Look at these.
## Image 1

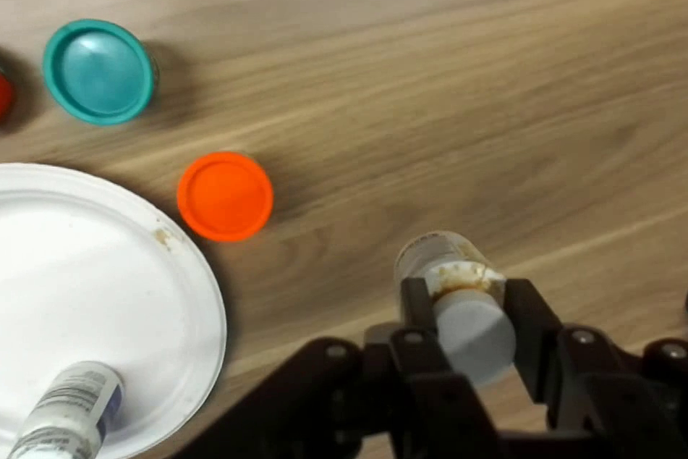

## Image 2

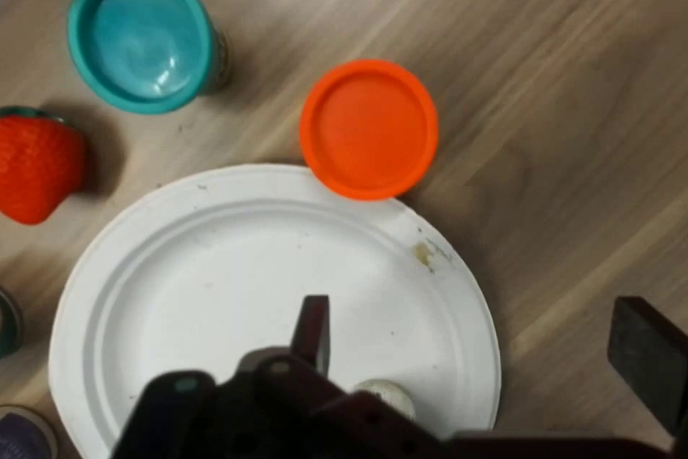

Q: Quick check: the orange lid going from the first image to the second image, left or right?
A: Right.
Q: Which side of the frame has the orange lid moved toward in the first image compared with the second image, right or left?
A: Left.
